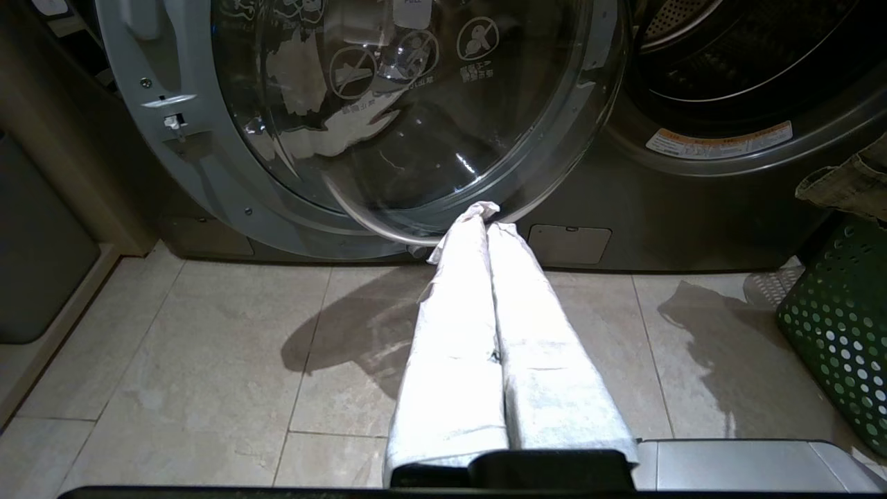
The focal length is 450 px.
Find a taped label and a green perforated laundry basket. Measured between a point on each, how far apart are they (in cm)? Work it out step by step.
Taped label: pixel (691, 147), depth ≈ 77.7 cm
Green perforated laundry basket: pixel (833, 309), depth ≈ 78.0 cm
Gap in the image plane ≈ 37.6 cm
Depth gap = 78.0 - 77.7 = 0.3 cm
Total distance = √(gap in the image plane² + depth gap²) = √(37.6² + 0.3²) = 37.6 cm
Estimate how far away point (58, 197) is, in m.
0.863
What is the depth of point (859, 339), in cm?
73.7
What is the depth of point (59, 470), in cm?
74.0
